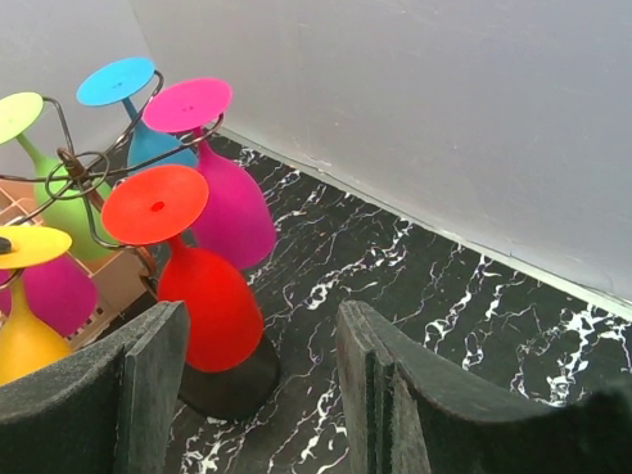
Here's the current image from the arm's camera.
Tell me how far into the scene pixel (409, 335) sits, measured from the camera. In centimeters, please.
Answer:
62.7 centimeters
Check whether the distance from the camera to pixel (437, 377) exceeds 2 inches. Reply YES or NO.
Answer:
YES
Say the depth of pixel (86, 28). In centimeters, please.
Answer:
88.0 centimeters
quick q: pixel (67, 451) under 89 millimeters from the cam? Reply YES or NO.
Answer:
YES
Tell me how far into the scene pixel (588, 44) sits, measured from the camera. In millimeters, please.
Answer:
482 millimeters
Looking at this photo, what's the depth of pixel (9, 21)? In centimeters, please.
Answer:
78.1 centimeters
